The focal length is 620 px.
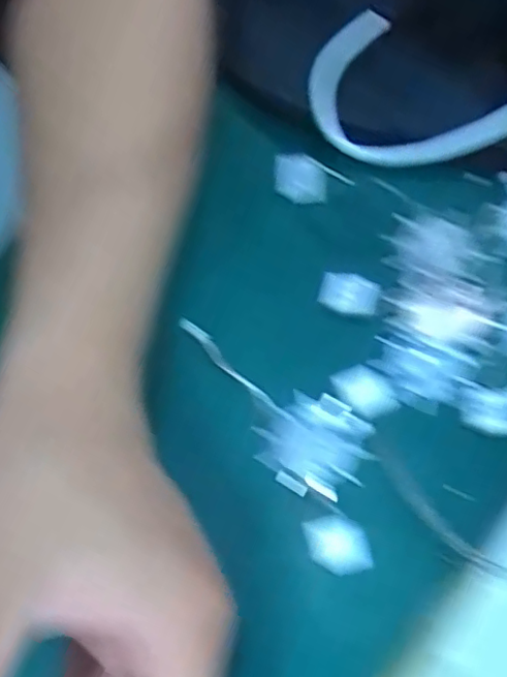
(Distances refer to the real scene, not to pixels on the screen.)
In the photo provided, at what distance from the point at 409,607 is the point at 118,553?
0.108 metres

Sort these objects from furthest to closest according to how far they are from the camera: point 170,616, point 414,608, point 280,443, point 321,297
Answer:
point 321,297 → point 280,443 → point 414,608 → point 170,616

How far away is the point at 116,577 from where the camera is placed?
0.511ft

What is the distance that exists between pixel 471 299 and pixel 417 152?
6.2 cm

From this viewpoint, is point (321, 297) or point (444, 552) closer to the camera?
point (444, 552)

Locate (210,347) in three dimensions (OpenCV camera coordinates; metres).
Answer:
(-0.018, 0.007, 0.269)

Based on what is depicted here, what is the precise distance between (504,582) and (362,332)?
118 mm

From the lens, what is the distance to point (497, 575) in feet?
0.653

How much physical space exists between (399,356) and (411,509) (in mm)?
68

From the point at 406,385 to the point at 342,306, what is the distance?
0.045 meters

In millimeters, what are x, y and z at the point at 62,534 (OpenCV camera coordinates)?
(-52, 54, 160)

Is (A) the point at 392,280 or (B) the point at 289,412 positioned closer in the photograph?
(B) the point at 289,412

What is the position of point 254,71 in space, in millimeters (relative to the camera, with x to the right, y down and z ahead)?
(0, -117, 324)

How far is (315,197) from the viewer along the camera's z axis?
30.9 centimetres

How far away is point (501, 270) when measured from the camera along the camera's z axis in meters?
0.281

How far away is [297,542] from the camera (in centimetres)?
23.1

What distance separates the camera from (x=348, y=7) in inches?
13.49

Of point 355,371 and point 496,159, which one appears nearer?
point 355,371

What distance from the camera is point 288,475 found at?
242mm

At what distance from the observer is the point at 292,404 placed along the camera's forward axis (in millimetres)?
257

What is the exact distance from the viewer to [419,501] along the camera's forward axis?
0.755 feet

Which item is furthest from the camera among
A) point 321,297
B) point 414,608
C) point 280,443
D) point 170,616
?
point 321,297

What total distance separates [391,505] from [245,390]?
0.253 feet
